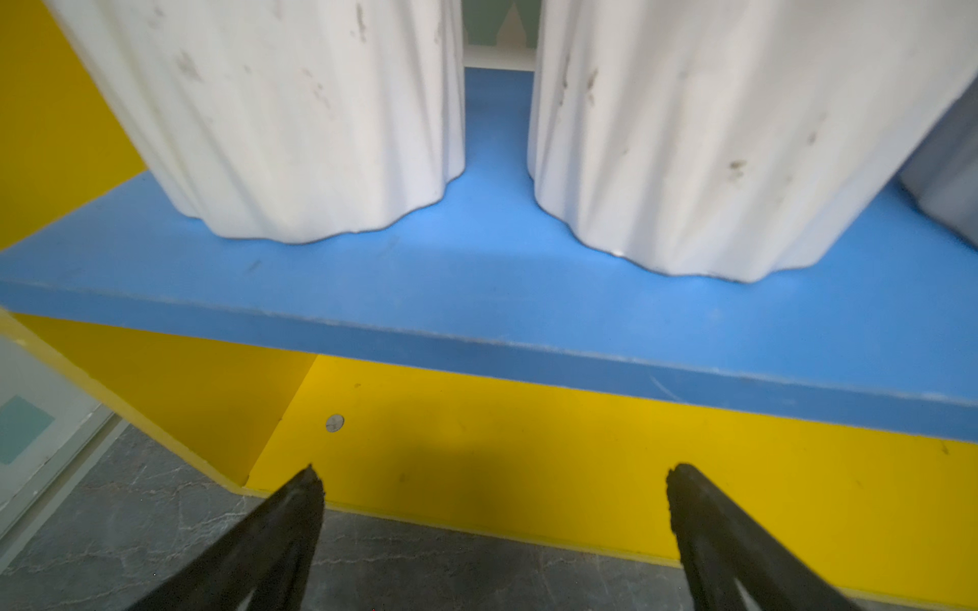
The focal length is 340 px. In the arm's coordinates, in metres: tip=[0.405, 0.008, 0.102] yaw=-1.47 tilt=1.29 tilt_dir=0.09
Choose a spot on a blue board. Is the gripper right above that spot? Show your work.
Blue board: pixel (475, 296)
Going straight down, the gripper lands at: (487, 568)
Error right in the picture ≈ -0.006 m
Error up in the picture ≈ 0.022 m
Picture right, in the arm's axes = (cos(yaw), sin(yaw)) = (cos(-1.47), sin(-1.47)) = (0.101, -0.995)
Picture up, in the arm's axes = (-sin(yaw), cos(yaw)) = (0.995, 0.101)
Move = error right × picture right + error up × picture up = -0.006 × (0.101, -0.995) + 0.022 × (0.995, 0.101) = (0.021, 0.008) m
Goal = tip + move = (0.405, 0.008) + (0.021, 0.008) = (0.426, 0.016) m
Distance to move = √(0.021² + 0.008²) = 0.022 m
Lined up (within 0.02 m)? 0.022 ≥ 0.02, so no
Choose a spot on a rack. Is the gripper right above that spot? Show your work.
Rack: pixel (528, 450)
Going straight down, the gripper lands at: (487, 568)
Error right in the picture ≈ 0.022 m
Error up in the picture ≈ 0.048 m
Picture right, in the arm's axes = (cos(yaw), sin(yaw)) = (cos(-1.47), sin(-1.47)) = (0.101, -0.995)
Picture up, in the arm's axes = (-sin(yaw), cos(yaw)) = (0.995, 0.101)
Move = error right × picture right + error up × picture up = 0.022 × (0.101, -0.995) + 0.048 × (0.995, 0.101) = (0.050, -0.017) m
Goal = tip + move = (0.405, 0.008) + (0.050, -0.017) = (0.455, -0.009) m
Distance to move = √(0.050² + (-0.017)²) = 0.053 m
Lined up (within 0.02 m)? 0.053 ≥ 0.02, so no
